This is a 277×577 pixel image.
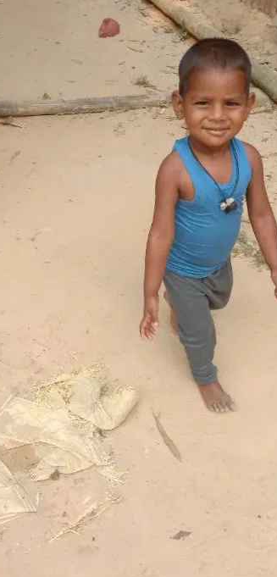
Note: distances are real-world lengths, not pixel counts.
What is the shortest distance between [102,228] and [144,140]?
97 cm

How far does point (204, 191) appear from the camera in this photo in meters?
2.08

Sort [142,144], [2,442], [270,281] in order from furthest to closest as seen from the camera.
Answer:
[142,144] → [270,281] → [2,442]

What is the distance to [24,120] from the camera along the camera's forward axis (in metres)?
4.37

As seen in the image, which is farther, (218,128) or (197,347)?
(197,347)

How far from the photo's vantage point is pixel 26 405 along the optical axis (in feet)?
8.24

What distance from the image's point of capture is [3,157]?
13.1ft

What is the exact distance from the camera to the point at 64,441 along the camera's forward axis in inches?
94.1

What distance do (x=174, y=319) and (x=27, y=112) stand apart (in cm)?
217

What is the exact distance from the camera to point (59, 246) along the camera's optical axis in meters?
3.32

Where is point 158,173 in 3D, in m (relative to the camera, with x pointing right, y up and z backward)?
(0.06, 0.35, -2.11)

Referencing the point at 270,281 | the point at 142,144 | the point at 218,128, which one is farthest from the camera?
the point at 142,144

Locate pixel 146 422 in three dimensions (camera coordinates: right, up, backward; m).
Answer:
(0.03, -0.48, -2.49)

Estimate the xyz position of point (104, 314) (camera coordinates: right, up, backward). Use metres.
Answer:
(-0.14, -0.11, -2.94)

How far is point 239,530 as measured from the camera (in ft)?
7.07

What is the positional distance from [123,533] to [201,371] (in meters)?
0.65

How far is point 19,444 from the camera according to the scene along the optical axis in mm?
2396

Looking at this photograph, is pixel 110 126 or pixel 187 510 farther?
pixel 110 126

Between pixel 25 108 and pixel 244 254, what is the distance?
193cm

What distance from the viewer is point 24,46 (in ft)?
18.0

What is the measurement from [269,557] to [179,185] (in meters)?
1.14

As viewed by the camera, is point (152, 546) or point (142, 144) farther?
point (142, 144)

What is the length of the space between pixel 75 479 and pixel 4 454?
0.88ft
